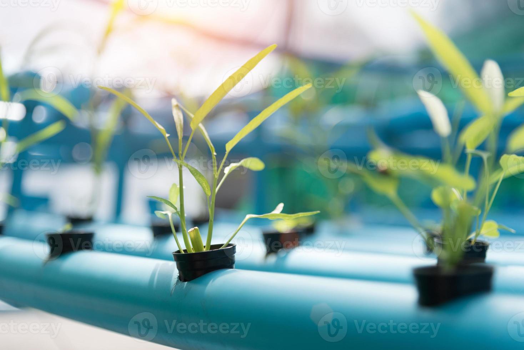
[request] The black net pot at (452, 282) is bigger or the narrow green leaf at (456, 65) is bigger?
(A) the narrow green leaf
(B) the black net pot
[reply] (A)
[request] How long is the green stem at (182, 210) in reality?
(A) 7 cm
(B) 11 cm
[reply] (A)
[request] What depth does the camera see the black net pot at (452, 282) at?
(A) 19 cm
(B) 26 cm
(C) 13 cm
(D) 9 cm
[reply] (B)
[request] The narrow green leaf at (456, 65) is how far from the camera?
(A) 128 cm
(B) 29 cm
(C) 48 cm
(D) 78 cm
[reply] (B)
